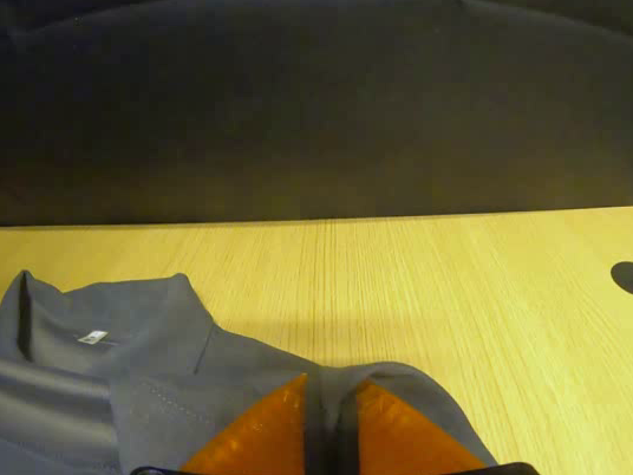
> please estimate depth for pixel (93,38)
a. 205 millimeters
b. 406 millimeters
a
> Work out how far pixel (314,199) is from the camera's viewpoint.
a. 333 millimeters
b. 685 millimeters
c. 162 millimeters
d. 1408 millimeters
a
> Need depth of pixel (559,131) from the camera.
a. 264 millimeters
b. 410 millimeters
a
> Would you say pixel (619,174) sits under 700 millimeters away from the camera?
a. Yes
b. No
a
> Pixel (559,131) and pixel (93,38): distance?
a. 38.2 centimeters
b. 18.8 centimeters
a
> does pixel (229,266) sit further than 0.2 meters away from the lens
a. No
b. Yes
b
